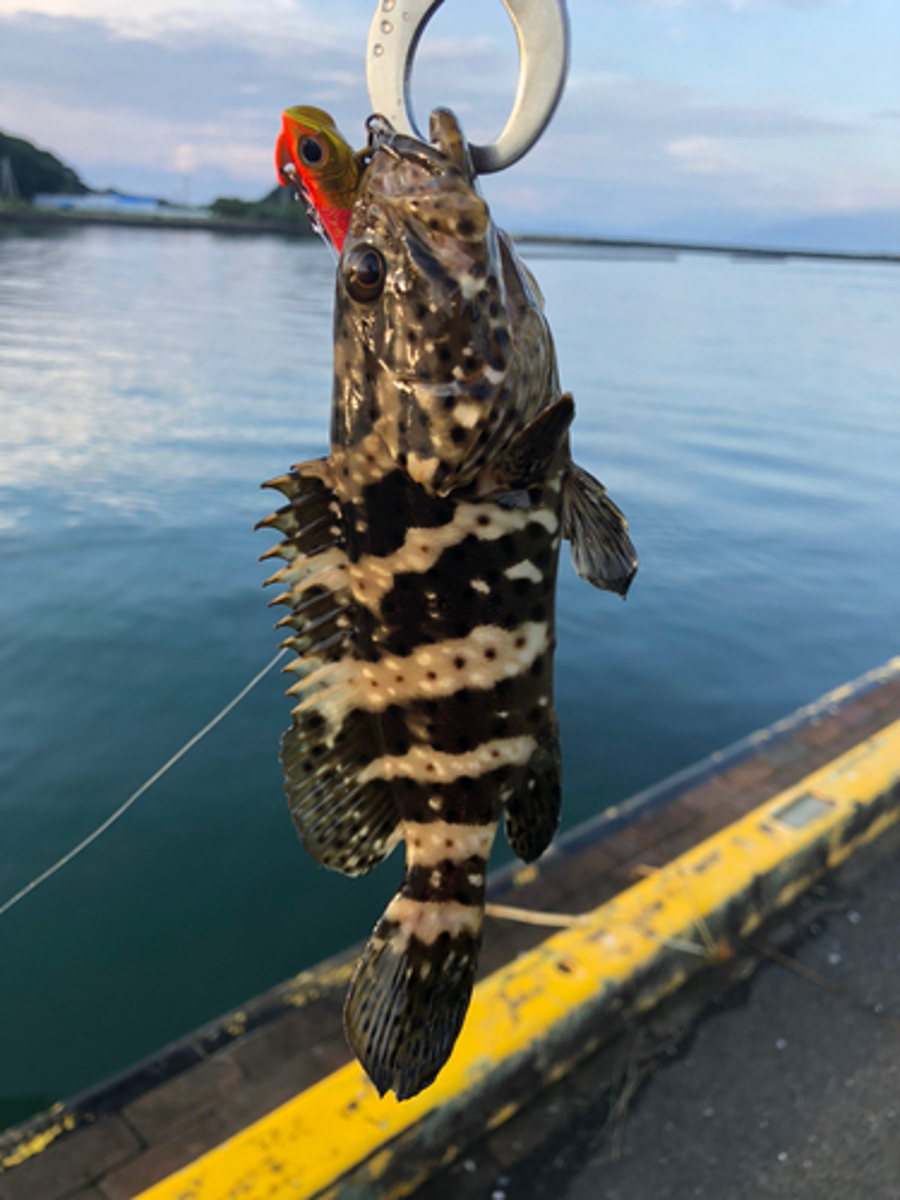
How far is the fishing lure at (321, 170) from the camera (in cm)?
17.9
